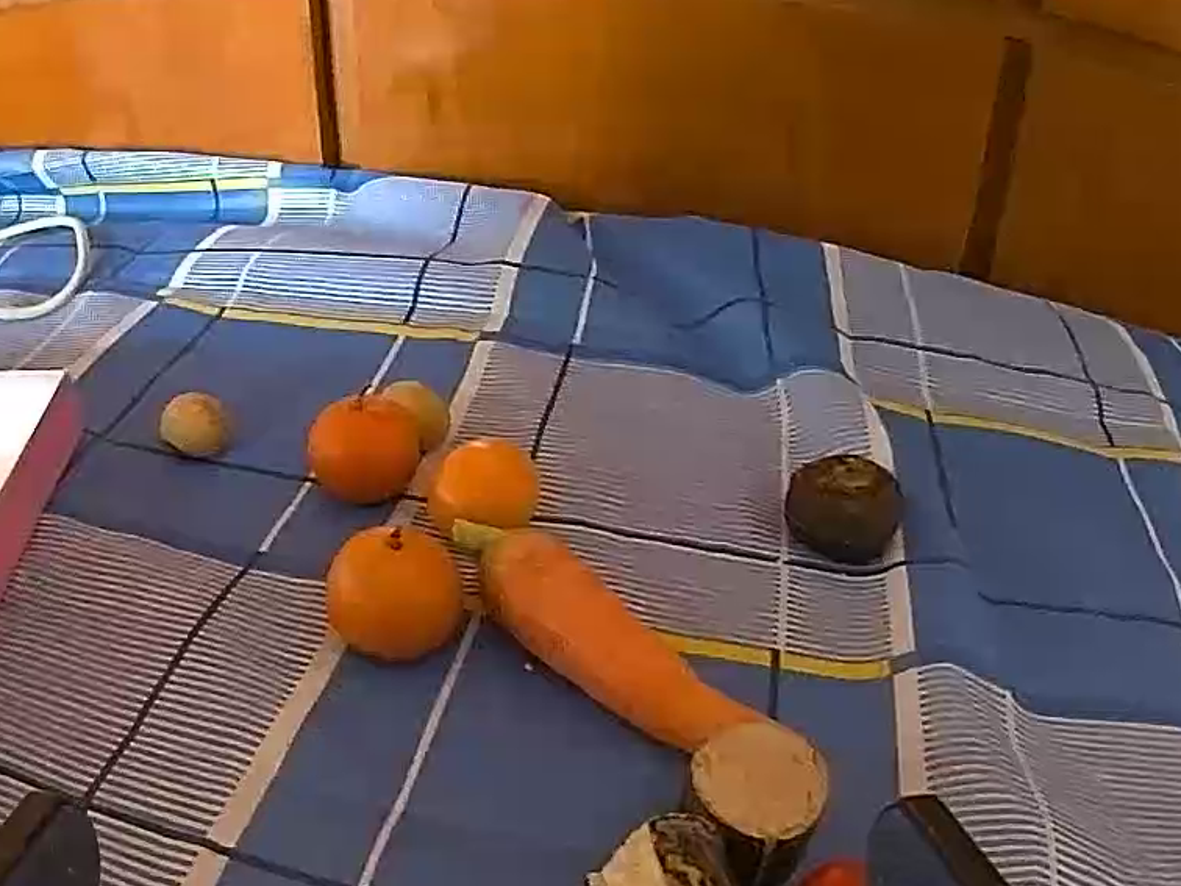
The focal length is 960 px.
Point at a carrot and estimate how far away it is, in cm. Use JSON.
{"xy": [547, 600], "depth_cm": 27.2}
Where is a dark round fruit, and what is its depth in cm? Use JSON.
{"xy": [842, 502], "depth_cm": 31.1}
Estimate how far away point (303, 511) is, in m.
0.340
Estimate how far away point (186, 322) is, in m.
0.446
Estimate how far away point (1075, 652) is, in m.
0.279
